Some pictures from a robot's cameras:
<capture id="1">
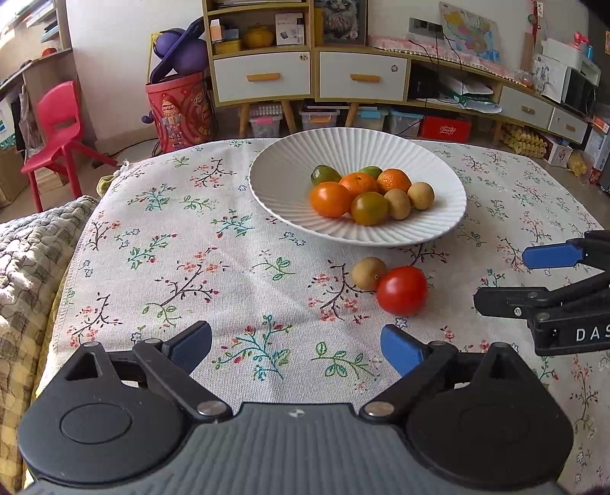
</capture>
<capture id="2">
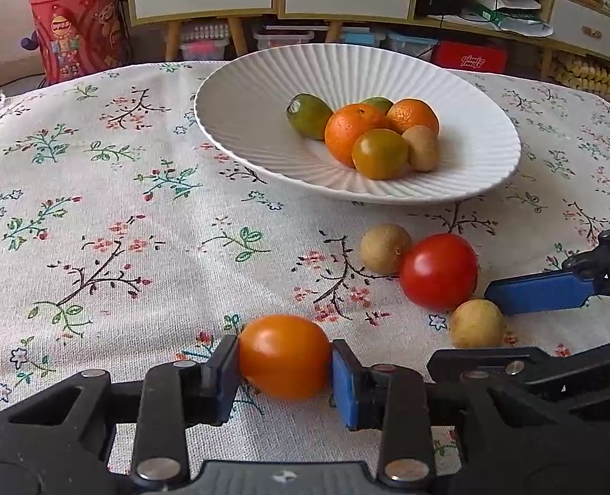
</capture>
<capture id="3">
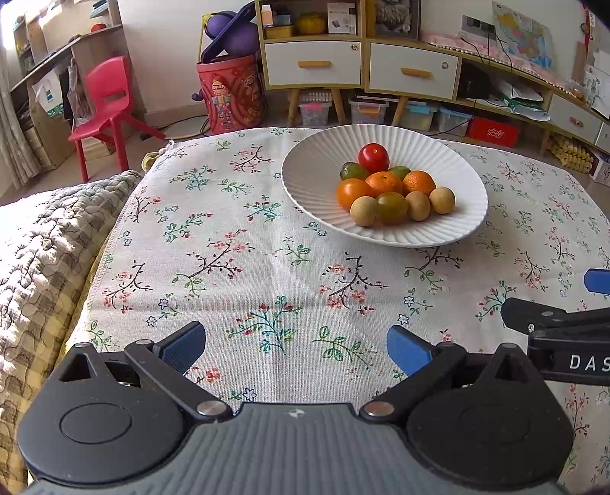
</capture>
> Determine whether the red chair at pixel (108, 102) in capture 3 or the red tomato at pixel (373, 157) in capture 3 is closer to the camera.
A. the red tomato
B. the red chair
A
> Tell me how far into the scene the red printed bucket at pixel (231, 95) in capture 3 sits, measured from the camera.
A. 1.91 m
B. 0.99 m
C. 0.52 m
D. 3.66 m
B
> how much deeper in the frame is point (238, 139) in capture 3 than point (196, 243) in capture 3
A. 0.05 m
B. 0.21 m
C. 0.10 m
C
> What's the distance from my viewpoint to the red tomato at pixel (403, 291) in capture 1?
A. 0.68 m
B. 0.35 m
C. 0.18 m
C
